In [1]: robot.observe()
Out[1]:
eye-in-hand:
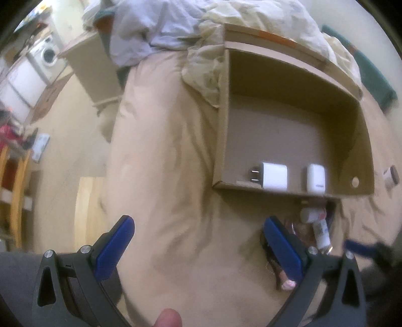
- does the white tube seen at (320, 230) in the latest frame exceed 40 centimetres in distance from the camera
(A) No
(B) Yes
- (A) No
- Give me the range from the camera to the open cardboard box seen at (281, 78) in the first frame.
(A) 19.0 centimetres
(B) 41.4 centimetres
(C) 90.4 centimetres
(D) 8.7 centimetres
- (A) 19.0 centimetres
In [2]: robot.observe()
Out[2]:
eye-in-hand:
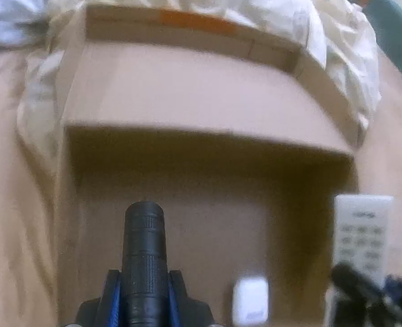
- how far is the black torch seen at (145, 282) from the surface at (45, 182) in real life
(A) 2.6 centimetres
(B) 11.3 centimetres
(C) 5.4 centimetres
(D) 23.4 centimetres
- (D) 23.4 centimetres
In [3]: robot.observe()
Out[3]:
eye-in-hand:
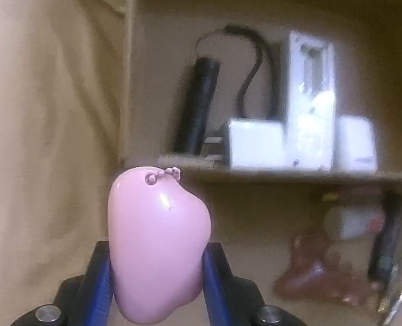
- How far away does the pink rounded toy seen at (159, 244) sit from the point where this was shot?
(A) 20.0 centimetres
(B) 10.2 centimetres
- (B) 10.2 centimetres
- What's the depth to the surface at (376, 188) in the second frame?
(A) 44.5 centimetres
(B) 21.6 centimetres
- (A) 44.5 centimetres
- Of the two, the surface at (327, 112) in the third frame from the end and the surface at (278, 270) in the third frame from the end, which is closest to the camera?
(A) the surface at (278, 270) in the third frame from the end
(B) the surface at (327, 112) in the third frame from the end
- (A) the surface at (278, 270) in the third frame from the end
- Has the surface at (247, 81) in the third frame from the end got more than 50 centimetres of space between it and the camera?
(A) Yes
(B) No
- (B) No
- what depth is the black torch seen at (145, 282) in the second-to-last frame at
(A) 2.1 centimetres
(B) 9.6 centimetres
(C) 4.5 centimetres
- (B) 9.6 centimetres
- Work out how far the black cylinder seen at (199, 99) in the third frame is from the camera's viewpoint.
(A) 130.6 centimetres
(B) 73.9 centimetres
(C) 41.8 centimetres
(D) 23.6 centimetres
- (D) 23.6 centimetres
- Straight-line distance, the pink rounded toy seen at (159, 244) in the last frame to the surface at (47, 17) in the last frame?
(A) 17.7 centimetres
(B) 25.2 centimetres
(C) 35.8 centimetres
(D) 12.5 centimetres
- (B) 25.2 centimetres
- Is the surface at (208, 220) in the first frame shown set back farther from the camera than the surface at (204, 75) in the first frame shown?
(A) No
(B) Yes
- (A) No
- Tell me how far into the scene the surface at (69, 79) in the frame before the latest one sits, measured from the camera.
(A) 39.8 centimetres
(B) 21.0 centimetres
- (B) 21.0 centimetres
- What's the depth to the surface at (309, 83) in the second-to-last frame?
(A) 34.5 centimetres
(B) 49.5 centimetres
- (A) 34.5 centimetres
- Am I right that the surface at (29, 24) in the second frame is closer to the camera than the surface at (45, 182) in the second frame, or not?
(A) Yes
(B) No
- (B) No
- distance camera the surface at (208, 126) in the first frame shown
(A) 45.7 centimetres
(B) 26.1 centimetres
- (B) 26.1 centimetres
